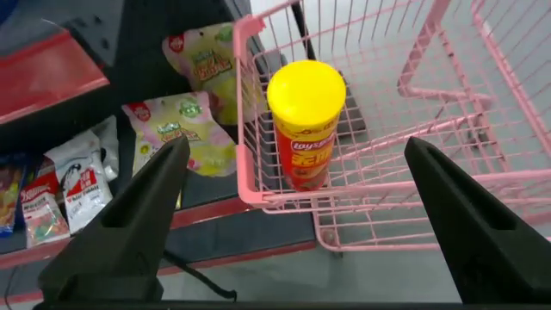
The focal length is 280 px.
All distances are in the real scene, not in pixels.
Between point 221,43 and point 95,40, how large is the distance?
32.5cm

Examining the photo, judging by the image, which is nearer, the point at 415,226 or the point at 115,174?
the point at 115,174

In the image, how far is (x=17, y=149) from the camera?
2.636 ft

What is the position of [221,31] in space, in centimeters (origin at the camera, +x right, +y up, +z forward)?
(-8.7, 22.0, 50.3)

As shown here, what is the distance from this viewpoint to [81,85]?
0.725ft

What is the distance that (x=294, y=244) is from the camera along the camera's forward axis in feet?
2.824

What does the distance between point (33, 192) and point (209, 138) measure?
537 millimetres

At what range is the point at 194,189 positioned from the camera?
1.972 feet

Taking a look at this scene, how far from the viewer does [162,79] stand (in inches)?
25.10

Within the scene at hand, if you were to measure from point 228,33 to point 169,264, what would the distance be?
2.699 feet

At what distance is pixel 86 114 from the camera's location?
0.715 meters

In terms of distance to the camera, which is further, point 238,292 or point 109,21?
point 238,292

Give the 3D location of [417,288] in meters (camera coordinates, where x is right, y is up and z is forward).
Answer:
(0.450, -0.409, 0.865)

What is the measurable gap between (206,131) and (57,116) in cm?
49.1

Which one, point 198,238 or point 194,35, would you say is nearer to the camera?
point 194,35

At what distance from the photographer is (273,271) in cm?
100.3

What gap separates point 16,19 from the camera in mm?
211
